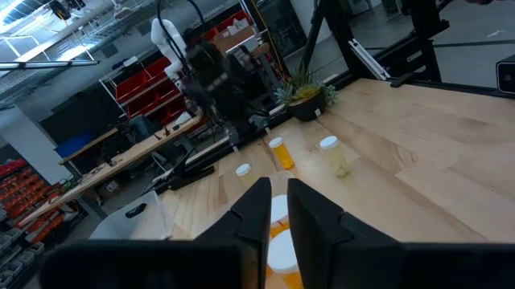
> how far ahead along the gripper direction is the white cap at (282, 256)
In cm, please.
8.4
